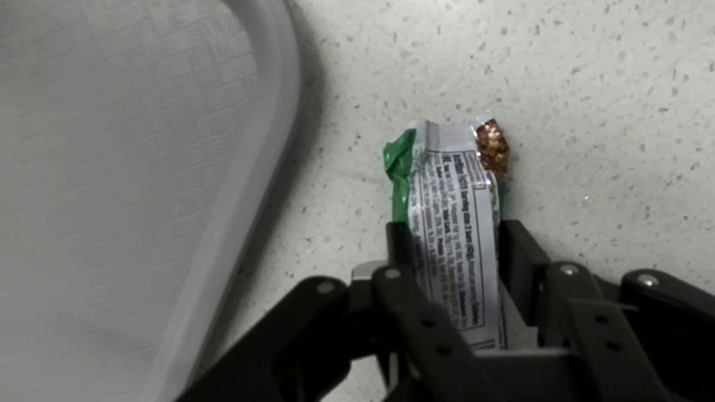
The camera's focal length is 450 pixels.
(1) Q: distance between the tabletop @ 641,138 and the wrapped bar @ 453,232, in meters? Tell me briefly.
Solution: The wrapped bar @ 453,232 lies at a distance from the tabletop @ 641,138 of about 0.086 m.
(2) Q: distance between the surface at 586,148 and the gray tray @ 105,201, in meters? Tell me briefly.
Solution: The gray tray @ 105,201 lies at a distance from the surface at 586,148 of about 0.197 m.
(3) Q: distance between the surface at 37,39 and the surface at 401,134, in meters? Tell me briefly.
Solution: The surface at 401,134 lies at a distance from the surface at 37,39 of about 0.148 m.
